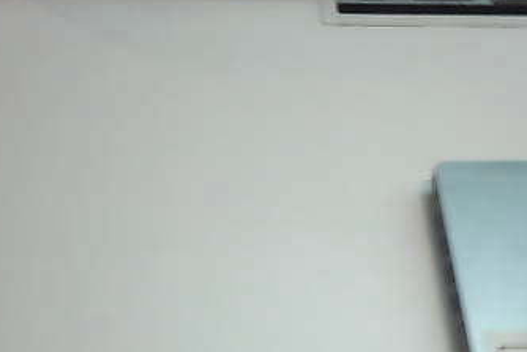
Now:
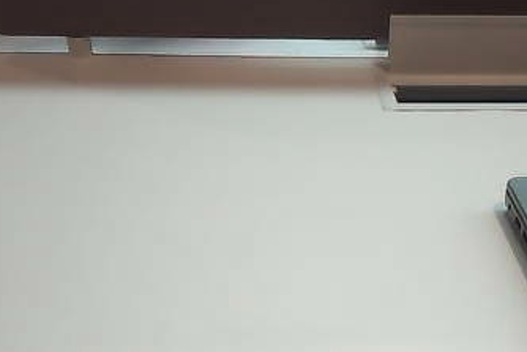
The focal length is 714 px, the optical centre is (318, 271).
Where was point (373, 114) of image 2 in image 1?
[311, 30]
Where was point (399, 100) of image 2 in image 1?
[340, 7]
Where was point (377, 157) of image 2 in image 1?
[310, 105]
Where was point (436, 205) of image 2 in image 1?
[363, 185]
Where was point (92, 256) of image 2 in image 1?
[7, 264]
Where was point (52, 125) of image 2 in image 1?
out of view
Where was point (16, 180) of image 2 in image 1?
out of view
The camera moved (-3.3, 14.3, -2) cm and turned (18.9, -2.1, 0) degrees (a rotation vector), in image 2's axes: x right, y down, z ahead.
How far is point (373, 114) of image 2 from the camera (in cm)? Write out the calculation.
In image 1: (311, 30)
Lens distortion: small
Without the rotation = (311, 30) rotated by (-18.9, 2.1, 0) degrees = (337, 274)
Parallax in y = 274 − 114 = 160 px
Pixels from centre = 274 − 271 = 3 px
Depth = (focal length × move down − pixels from centre × move ahead) ÷ parallax = (714 × 14.3 − 3 × (-2)) ÷ 160 = (10210.2 − (-6)) ÷ 160 = 10216.2 ÷ 160 = 63.9 cm
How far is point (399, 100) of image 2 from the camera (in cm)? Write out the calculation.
In image 1: (340, 7)
Lens distortion: small
Without the rotation = (340, 7) rotated by (-18.9, 2.1, 0) degrees = (364, 253)
Parallax in y = 253 − 100 = 153 px
Pixels from centre = 253 − 271 = -18 px
Depth = (focal length × move down − pixels from centre × move ahead) ÷ parallax = (714 × 14.3 − (-18) × (-2)) ÷ 153 = (10210.2 − 36) ÷ 153 = 10174.2 ÷ 153 = 66.5 cm
